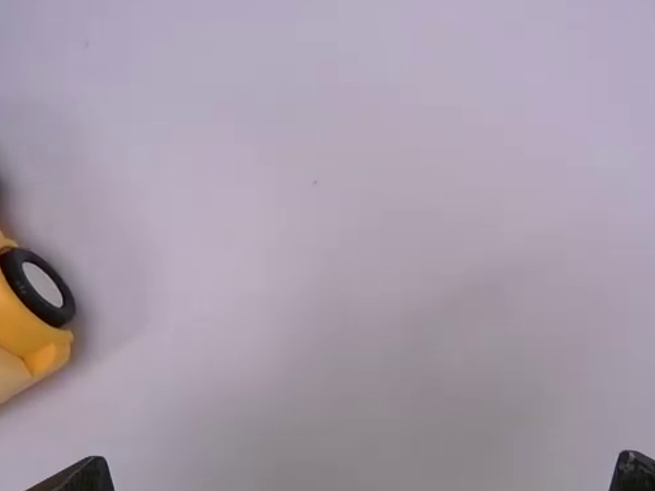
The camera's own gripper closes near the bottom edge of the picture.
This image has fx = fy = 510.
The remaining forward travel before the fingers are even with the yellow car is 5.0 cm.
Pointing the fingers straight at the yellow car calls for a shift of 9.5 cm to the left and 1.2 cm up.
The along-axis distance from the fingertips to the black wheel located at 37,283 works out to 6.2 cm.
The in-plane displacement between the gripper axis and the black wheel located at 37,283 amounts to 9.4 cm to the left and 1.2 cm up.
